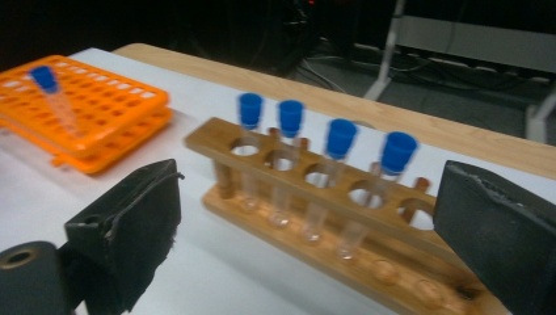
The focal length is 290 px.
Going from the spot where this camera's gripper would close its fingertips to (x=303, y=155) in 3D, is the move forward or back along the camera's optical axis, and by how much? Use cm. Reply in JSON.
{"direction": "forward", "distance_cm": 8.3}

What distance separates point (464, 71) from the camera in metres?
1.789

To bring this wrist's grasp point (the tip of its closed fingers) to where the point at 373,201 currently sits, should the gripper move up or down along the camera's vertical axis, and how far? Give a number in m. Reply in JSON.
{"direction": "down", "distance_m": 0.019}

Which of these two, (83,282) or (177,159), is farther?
(177,159)

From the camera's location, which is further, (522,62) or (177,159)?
(522,62)

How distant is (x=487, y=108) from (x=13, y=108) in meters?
1.841

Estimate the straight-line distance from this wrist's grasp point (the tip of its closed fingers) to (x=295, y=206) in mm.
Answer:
143

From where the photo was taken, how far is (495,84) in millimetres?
1663

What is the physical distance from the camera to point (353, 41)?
1.563 metres

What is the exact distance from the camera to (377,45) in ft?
6.690

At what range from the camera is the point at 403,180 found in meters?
0.292

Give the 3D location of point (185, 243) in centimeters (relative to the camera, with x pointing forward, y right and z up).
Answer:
(24.3, -7.8, -7.4)

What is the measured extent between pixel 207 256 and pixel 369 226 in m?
0.137

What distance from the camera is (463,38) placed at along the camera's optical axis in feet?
4.483

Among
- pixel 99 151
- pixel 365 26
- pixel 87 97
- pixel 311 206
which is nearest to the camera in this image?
pixel 311 206

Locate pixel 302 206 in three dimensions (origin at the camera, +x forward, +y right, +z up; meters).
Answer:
(0.250, 0.022, -0.044)

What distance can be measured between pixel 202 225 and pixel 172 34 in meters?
1.536

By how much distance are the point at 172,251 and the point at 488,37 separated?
5.402 feet

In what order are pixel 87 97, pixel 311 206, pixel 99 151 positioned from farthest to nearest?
1. pixel 87 97
2. pixel 99 151
3. pixel 311 206

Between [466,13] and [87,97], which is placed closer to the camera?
[87,97]

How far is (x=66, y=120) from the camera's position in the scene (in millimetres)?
262

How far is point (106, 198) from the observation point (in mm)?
65

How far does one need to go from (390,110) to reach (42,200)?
17.27 inches

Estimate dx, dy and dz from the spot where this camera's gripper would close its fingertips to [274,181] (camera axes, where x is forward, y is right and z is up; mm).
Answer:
(72, -10, -10)

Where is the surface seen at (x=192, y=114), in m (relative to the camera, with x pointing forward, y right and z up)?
(0.389, -0.116, 0.057)

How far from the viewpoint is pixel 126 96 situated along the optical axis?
13.20 inches

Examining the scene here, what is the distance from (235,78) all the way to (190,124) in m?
0.169
